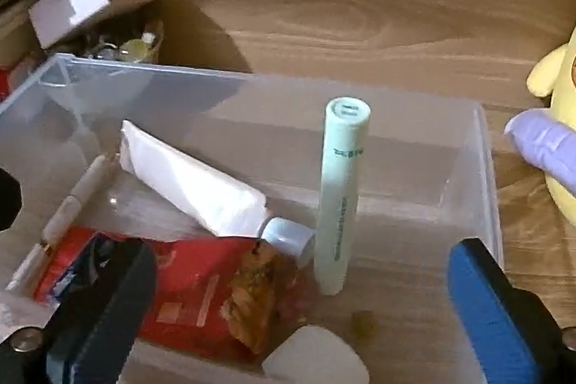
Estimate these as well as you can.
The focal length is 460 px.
Prompt: If you pull the white tube seen at (196,190) toward the centre of the photo, on which side of it are you, right or left?
Response: right

Prompt: Does the right side of the frame lie nearer to the red packet seen at (196,298) than the left side does?
Response: no

Prompt: Calling sorted(objects, key=lambda o: o.y) on pixel coordinates with y pointing down, which is last, the white block seen at (323,361) or the pale green tube seen at (339,193)?
Response: the white block

Prompt: Suppose the red packet seen at (196,298) and a cup placed at the exact middle of the image trade positions. Which way does the cup travel, left or right?
Response: left

Prompt: Horizontally speaking, is the white block seen at (323,361) between the white tube seen at (196,190) and the left edge of the image?
Response: no

